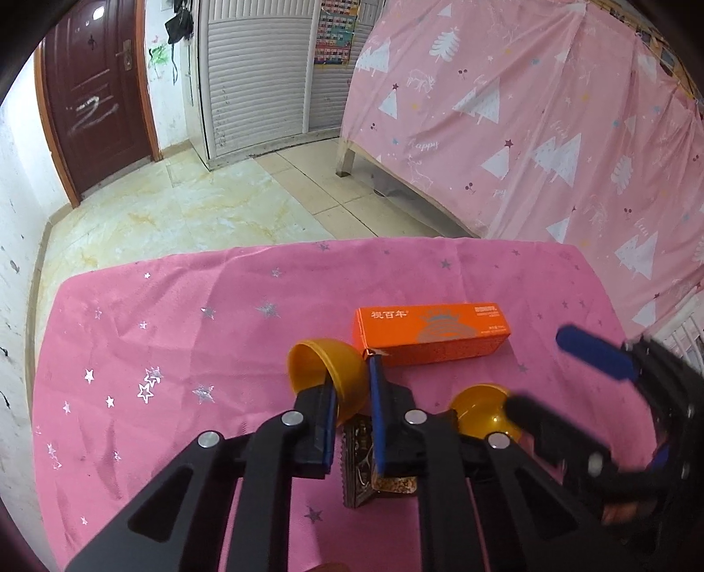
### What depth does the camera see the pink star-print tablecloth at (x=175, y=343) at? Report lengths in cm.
It's 13.1 centimetres away.

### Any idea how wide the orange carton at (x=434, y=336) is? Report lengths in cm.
That'd be about 3.3 centimetres.

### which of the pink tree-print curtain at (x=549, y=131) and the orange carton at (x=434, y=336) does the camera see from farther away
The pink tree-print curtain sits farther back.

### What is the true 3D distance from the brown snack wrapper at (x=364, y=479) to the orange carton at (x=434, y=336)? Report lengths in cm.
Best guess: 7.8 centimetres.

